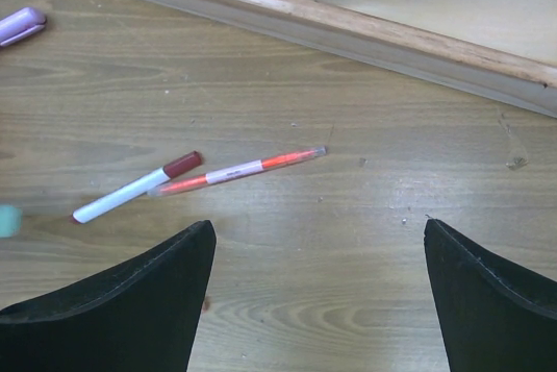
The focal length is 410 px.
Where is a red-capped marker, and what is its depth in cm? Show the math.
Pixel: (183, 164)
Edges: (71, 221), (200, 156)
Size in the image = sqrt((200 - 71)**2 + (221 - 156)**2) = 144 px
Actual size ~ 12.9 cm
Distance = focal length * actual size / size in the image = 410 * 12.9 / 144 = 36.7 cm
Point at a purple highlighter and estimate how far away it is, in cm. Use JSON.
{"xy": [26, 22], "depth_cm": 36.9}
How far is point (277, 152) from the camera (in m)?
0.350
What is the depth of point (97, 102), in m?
0.371
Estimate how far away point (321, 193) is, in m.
0.341
